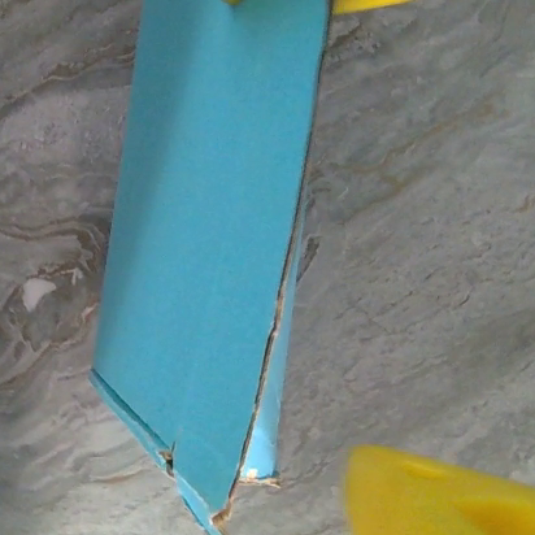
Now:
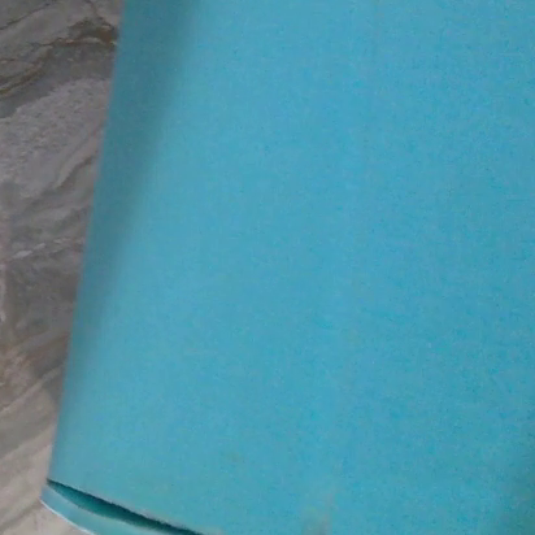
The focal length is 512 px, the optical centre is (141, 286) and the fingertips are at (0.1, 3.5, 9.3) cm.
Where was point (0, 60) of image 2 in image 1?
[125, 30]
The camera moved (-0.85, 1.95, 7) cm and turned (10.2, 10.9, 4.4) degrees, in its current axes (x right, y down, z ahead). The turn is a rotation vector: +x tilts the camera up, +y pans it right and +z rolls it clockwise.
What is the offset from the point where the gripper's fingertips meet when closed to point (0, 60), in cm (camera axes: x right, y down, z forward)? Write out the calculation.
Same point in image 1: (125, 30)
Lens distortion: small
With the camera's turn undone = (125, 30) rotated by (-10.2, -10.9, -4.4) degrees = (15, 136)
Disparity in y = 136 - 60 = 76 px
Pixels from centre = 136 - 286 = -150 px
Depth = (focal length * move down - pixels from centre * move ahead) / disparity = (512 * 1.95 - (-150) * 7) / 76 = (998.4 - (-1050)) / 76 = 2048.4 / 76 = 27.0 cm
Right of the camera = (x - centre x) * depth / focal length = (0 - 141) * 27.0 / 512 = -7.4 cm
Down from the camera = (y - centre y) * depth / focal length = (60 - 286) * 27.0 / 512 = -11.9 cm
From the fingertips = (right, down, depth) - fingertips = (-7.4, -11.9, 27.0) - (0.1, 3.5, 9.3) = (-7.5, -15.4, 17.7) cm
Would closing now pinch that exact spot? no
